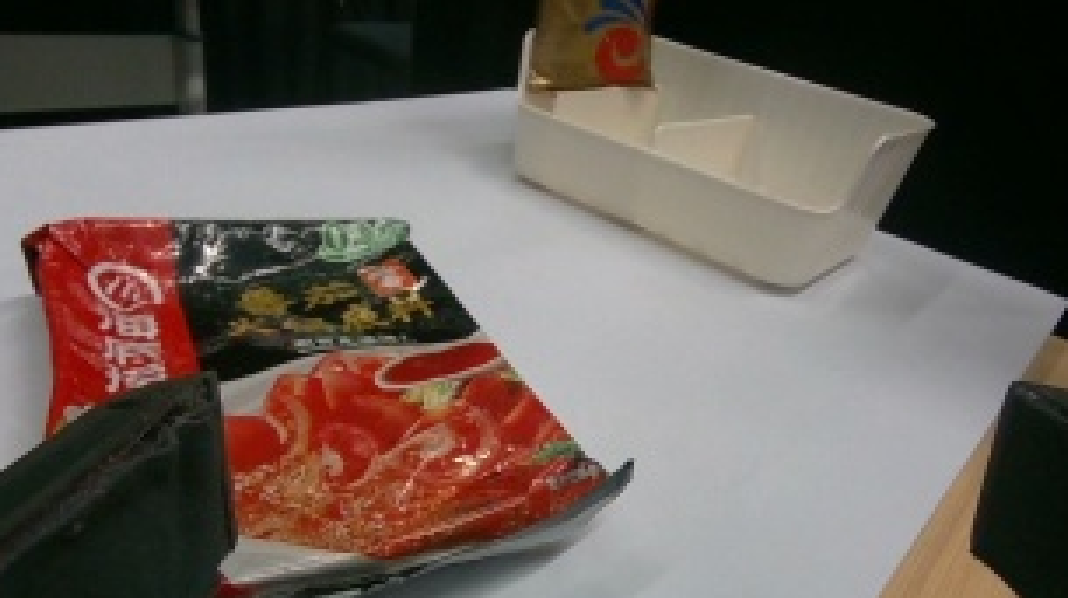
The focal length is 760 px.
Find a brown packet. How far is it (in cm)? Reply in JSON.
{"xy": [597, 15], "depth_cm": 46.9}
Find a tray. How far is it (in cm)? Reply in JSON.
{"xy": [719, 187], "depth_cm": 41.5}
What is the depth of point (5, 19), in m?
1.600
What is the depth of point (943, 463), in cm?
31.0
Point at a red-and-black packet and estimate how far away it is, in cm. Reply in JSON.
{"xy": [320, 393], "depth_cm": 23.6}
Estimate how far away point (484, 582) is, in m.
0.216
